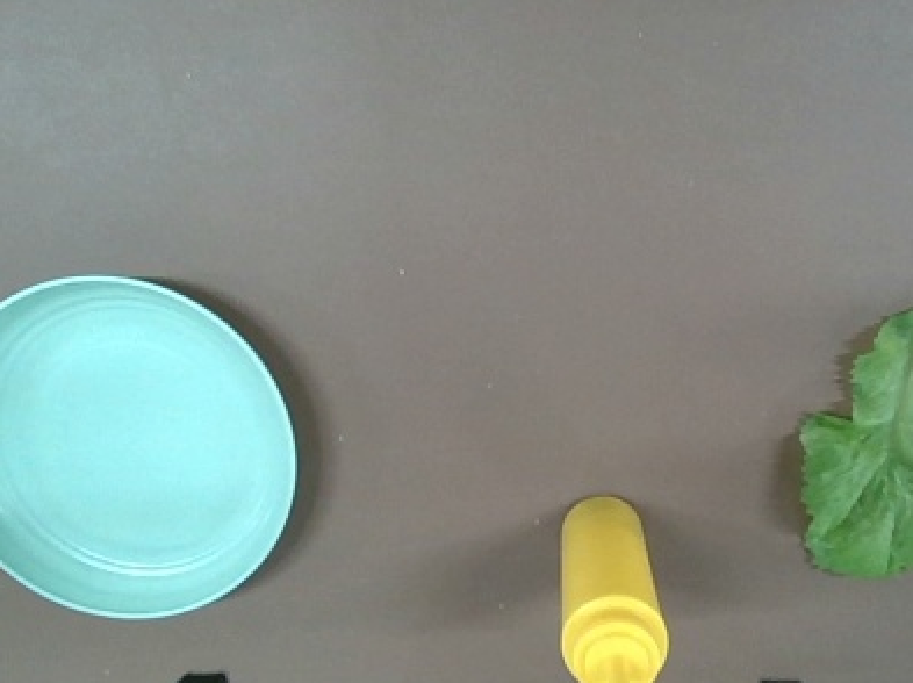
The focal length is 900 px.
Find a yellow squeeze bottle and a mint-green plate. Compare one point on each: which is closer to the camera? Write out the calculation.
Yellow squeeze bottle: pixel (614, 635), depth ≈ 37.9 cm
Mint-green plate: pixel (119, 449), depth ≈ 51.3 cm
Compare the depths: 37.9 < 51.3
Answer: yellow squeeze bottle
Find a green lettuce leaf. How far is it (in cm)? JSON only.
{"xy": [897, 495], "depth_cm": 51.6}
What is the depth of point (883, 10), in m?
0.47
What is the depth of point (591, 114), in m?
0.48
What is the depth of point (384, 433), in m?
0.52
